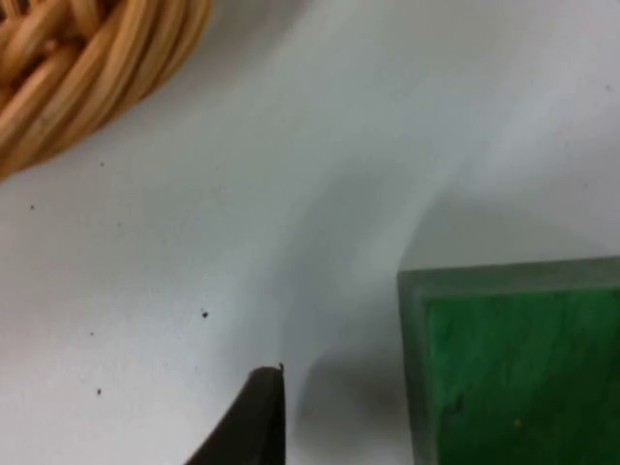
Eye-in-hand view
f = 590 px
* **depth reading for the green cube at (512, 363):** 0.080 meters.
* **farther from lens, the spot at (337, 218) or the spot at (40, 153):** The spot at (337, 218).
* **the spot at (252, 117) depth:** 0.130 meters.
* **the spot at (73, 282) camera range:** 0.134 meters.
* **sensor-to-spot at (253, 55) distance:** 0.130 meters.
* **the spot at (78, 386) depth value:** 0.134 meters.
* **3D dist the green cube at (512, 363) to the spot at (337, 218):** 0.059 meters.
